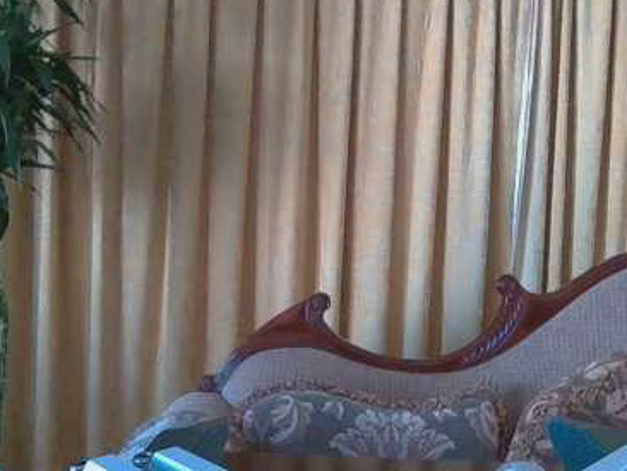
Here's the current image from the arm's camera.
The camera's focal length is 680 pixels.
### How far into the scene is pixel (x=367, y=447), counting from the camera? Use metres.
1.68 meters

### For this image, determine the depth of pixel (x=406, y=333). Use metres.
2.54 meters

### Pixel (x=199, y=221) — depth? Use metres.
2.58 meters

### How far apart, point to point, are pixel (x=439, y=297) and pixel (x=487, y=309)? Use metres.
0.18 meters

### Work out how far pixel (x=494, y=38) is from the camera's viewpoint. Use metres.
2.50 meters

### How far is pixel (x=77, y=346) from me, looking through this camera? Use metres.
2.57 meters

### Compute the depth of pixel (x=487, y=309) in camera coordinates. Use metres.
2.48 meters

